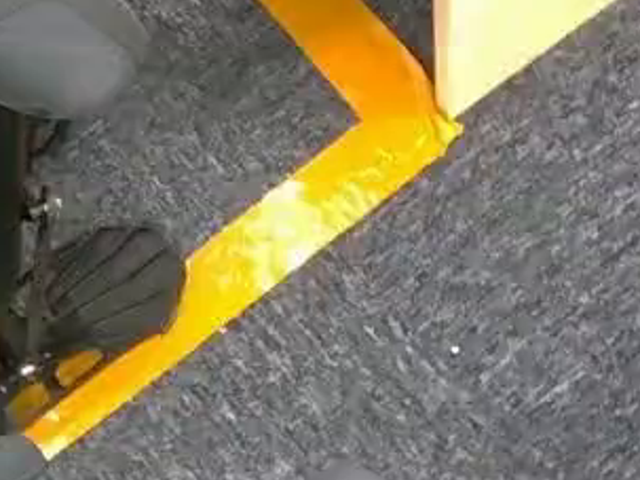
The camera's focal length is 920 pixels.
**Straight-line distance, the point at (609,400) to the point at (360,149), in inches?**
9.9 inches

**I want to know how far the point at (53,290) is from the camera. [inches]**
27.4 inches

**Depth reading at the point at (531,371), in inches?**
26.4 inches

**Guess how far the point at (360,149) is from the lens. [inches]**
28.8 inches

